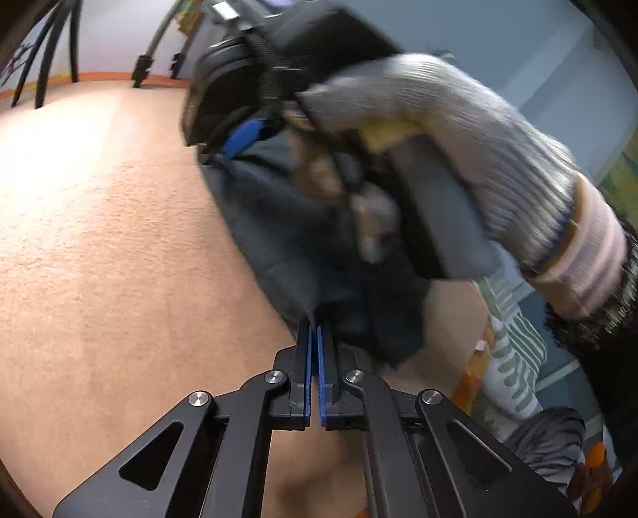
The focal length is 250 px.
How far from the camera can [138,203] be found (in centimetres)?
13.5

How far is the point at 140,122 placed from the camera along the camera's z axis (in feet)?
0.573

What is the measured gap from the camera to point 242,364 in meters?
0.125

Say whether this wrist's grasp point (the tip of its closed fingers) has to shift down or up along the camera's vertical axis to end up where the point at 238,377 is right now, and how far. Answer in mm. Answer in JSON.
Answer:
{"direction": "down", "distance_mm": 27}

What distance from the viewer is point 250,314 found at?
146mm

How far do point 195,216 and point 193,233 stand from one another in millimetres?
16

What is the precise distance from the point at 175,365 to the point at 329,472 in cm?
11.0

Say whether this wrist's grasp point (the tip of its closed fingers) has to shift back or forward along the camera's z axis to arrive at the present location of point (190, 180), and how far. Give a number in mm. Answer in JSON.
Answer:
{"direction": "forward", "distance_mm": 44}

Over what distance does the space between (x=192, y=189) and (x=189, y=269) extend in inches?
2.91

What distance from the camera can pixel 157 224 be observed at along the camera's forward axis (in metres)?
0.136

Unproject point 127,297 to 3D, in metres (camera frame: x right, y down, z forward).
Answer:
(-0.102, 0.018, 0.105)

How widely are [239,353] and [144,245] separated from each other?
0.088 meters

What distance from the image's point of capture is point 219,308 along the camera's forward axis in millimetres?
136

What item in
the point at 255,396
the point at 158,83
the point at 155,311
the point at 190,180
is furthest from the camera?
the point at 158,83

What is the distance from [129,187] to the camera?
0.446 feet

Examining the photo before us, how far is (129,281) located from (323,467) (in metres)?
0.157

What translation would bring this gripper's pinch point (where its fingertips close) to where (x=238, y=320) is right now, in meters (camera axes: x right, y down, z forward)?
(-0.046, -0.001, 0.008)

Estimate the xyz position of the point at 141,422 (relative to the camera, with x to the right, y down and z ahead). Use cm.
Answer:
(-8.4, 7.6, 7.8)

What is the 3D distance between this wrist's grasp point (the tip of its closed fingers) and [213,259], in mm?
79

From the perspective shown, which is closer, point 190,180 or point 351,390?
point 351,390

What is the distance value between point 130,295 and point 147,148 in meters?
0.142

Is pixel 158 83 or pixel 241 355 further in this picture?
pixel 158 83

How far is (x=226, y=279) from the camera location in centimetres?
15.0

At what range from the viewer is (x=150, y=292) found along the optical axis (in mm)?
115

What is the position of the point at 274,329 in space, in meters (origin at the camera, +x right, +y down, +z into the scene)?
(-0.025, 0.040, 0.148)

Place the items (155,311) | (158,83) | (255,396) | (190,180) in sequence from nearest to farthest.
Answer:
(255,396), (155,311), (190,180), (158,83)

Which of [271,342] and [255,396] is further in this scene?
[271,342]
